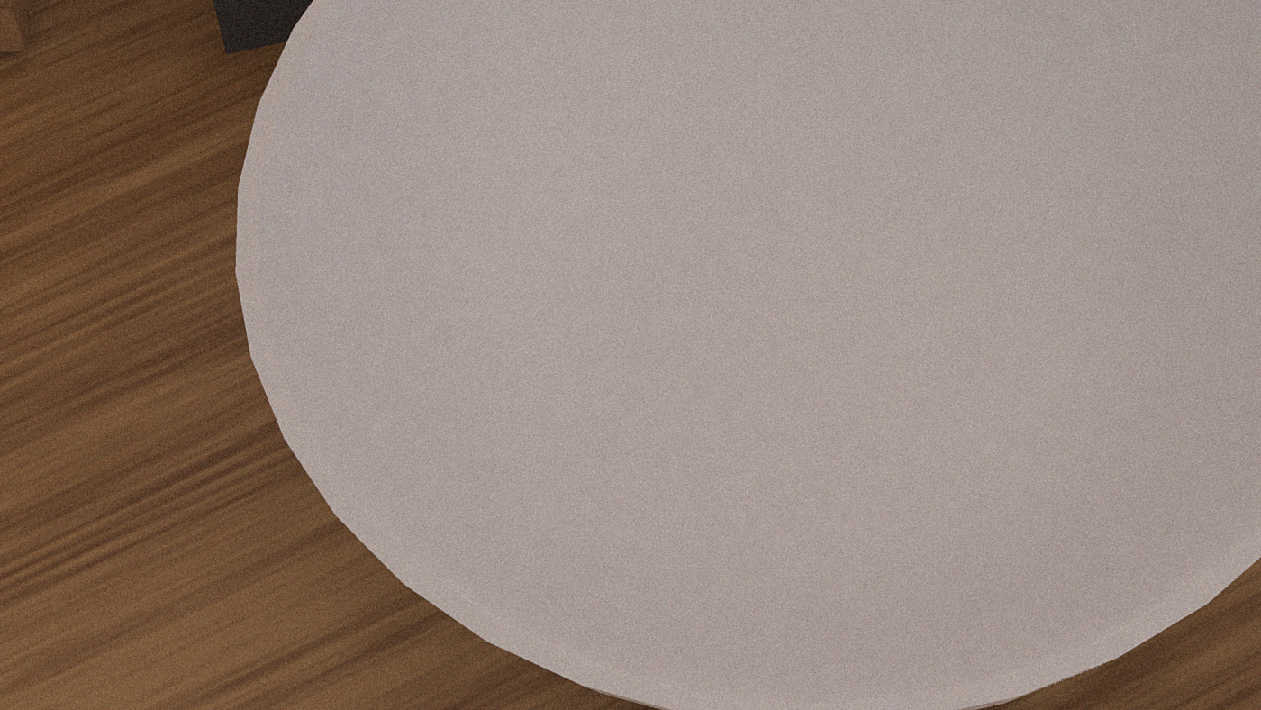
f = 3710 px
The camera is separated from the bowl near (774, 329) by 21.2 in.
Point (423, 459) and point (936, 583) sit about 2.9 in from each other.
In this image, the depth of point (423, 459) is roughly 20.2 in.
